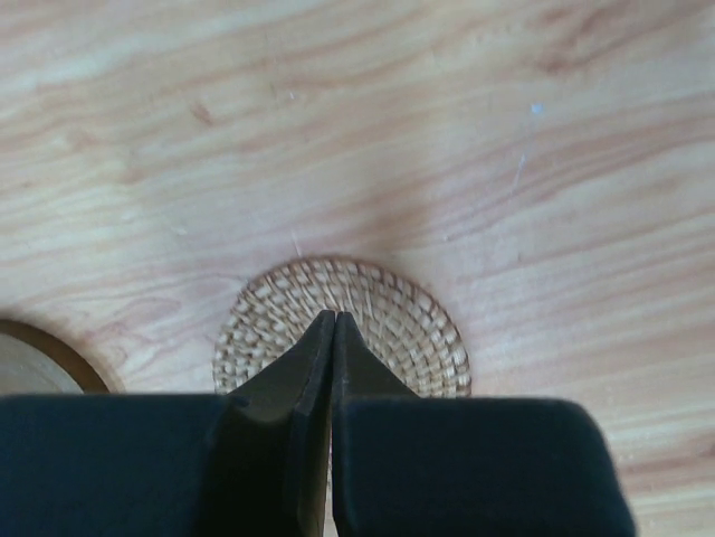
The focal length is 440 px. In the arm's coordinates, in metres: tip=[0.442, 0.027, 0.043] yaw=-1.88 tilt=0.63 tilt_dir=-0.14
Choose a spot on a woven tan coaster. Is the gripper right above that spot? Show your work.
Woven tan coaster: pixel (408, 330)
Spot straight below the gripper: (344, 302)
Offset right in the picture ~ 0.025 m
Offset up in the picture ~ -0.011 m
Picture right, in the arm's axes = (cos(yaw), sin(yaw)) = (cos(-1.88), sin(-1.88)) = (-0.304, -0.953)
Picture up, in the arm's axes = (-sin(yaw), cos(yaw)) = (0.953, -0.304)
Move = offset right * picture right + offset up * picture up = 0.025 * (-0.304, -0.953) + (-0.011) * (0.953, -0.304) = (-0.018, -0.020) m
New position = tip + move = (0.442, 0.027) + (-0.018, -0.020) = (0.424, 0.007) m
Length of the move = sqrt((-0.018)**2 + (-0.020)**2) = 0.027 m
Lined up (within 0.02 m)? 0.027 >= 0.02, so no
